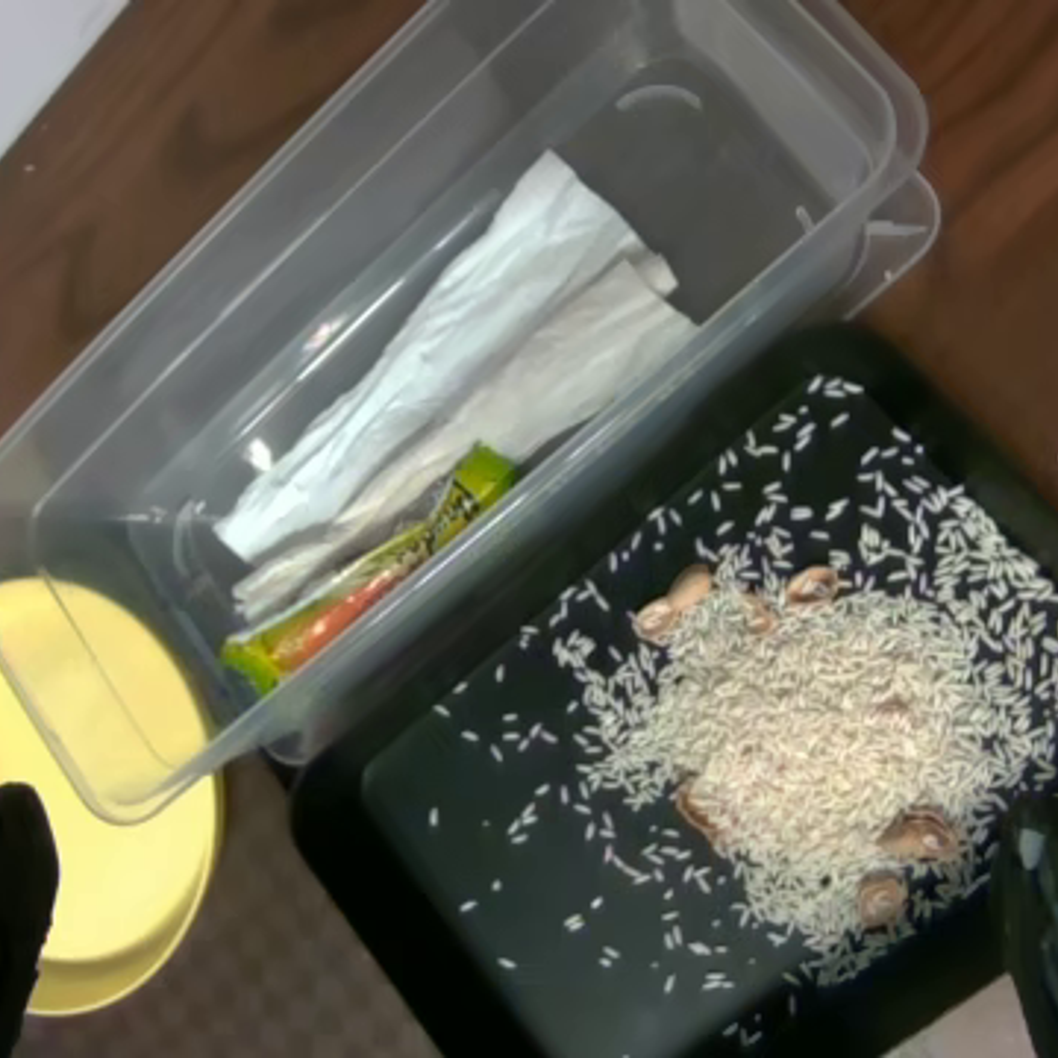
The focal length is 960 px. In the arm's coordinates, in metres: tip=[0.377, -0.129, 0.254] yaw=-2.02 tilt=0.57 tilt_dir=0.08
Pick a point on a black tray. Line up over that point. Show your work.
Black tray: pixel (562, 1003)
Where the gripper would land: (739, 665)
Gap right in the picture: about -0.065 m
Gap up in the picture: about -0.128 m
Picture right, in the arm's axes = (cos(yaw), sin(yaw)) = (cos(-2.02), sin(-2.02)) = (-0.434, -0.901)
Picture up, in the arm's axes = (-sin(yaw), cos(yaw)) = (0.901, -0.434)
Move = gap right * picture right + gap up * picture up = -0.065 * (-0.434, -0.901) + (-0.128) * (0.901, -0.434) = (-0.087, 0.114) m
New position = tip + move = (0.377, -0.129) + (-0.087, 0.114) = (0.290, -0.015) m
Distance to move = sqrt((-0.087)^2 + 0.114^2) = 0.143 m
Already lined up (within 0.02 m)? 0.143 >= 0.02, so no
